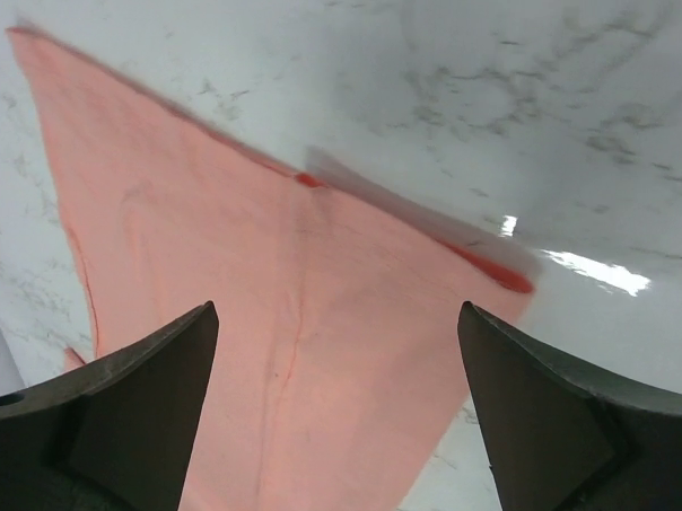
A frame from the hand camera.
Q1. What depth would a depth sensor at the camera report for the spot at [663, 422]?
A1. 0.055 m

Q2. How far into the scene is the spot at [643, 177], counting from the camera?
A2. 0.134 m

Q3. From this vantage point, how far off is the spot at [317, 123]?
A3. 0.190 m

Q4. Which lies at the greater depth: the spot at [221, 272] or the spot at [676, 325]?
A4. The spot at [221, 272]

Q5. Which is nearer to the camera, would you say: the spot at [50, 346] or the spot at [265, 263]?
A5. The spot at [265, 263]

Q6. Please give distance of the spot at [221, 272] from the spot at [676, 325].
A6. 0.233 m

